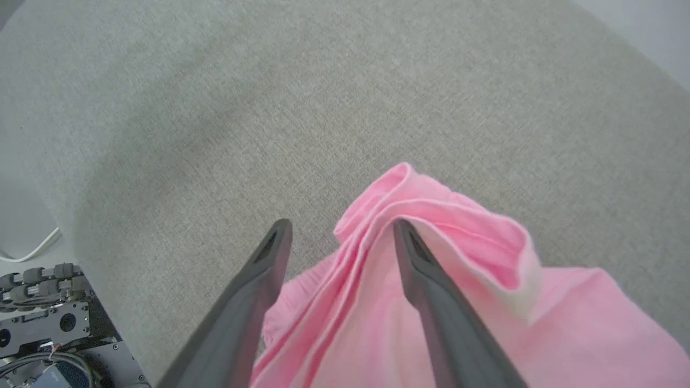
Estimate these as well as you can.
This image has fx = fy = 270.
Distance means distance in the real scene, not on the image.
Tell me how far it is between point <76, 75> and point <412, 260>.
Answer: 305mm
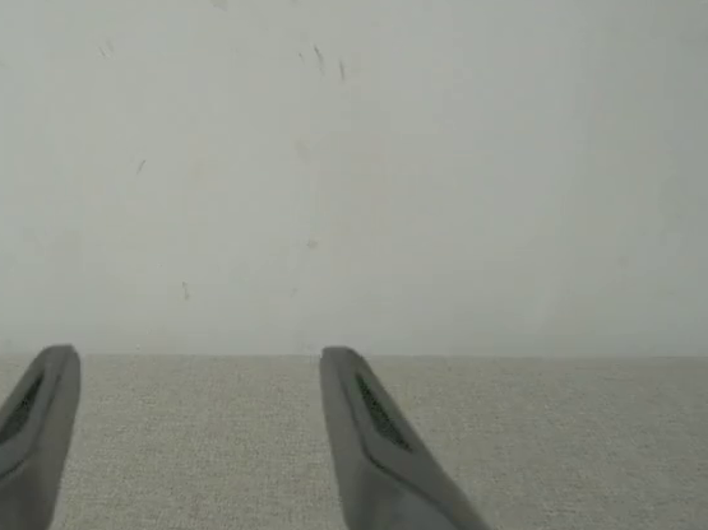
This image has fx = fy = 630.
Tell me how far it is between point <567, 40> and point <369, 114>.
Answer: 153mm
